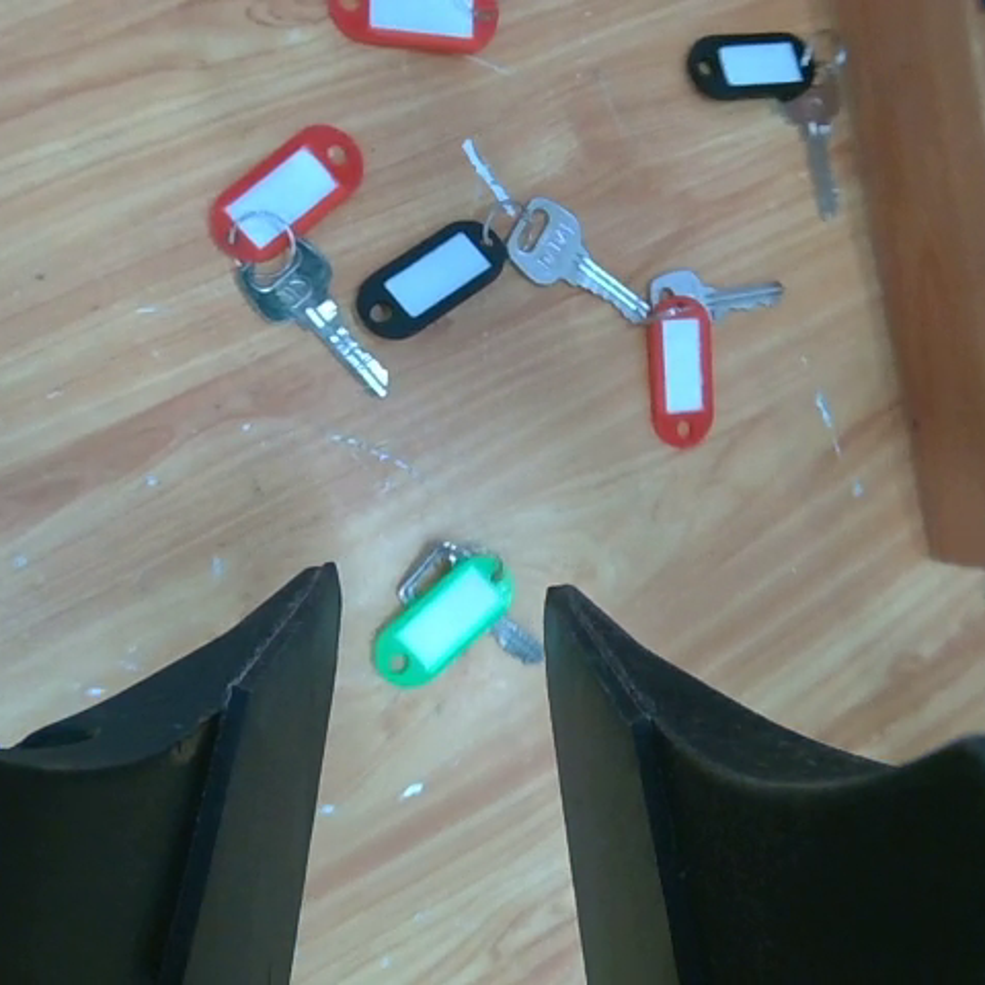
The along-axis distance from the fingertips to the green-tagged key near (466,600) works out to five centimetres.
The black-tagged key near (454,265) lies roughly twelve centimetres from the fingertips.
